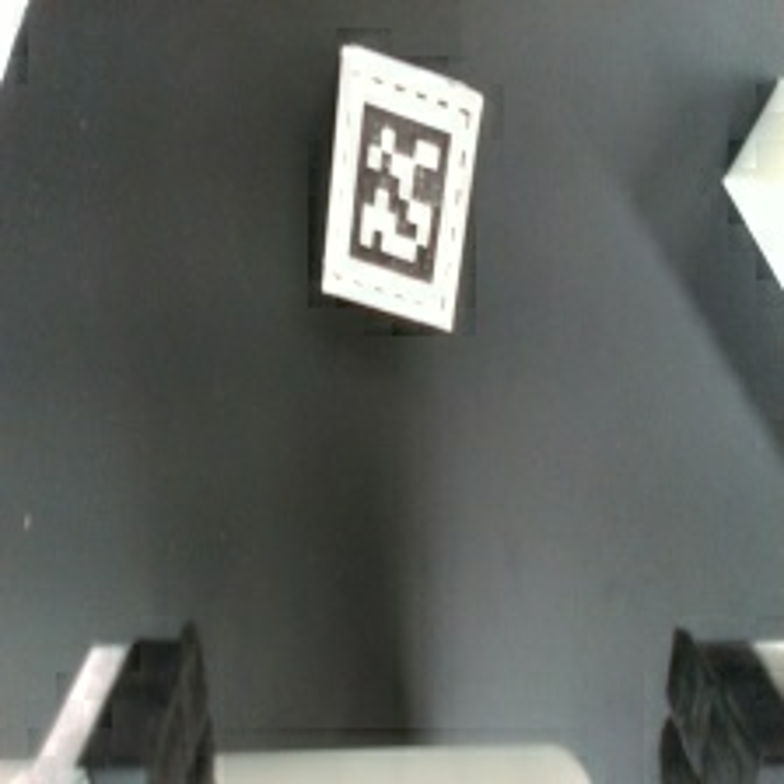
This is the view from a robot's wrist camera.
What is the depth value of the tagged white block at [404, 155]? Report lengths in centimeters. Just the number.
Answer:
12.3
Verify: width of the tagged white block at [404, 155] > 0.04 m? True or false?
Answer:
false
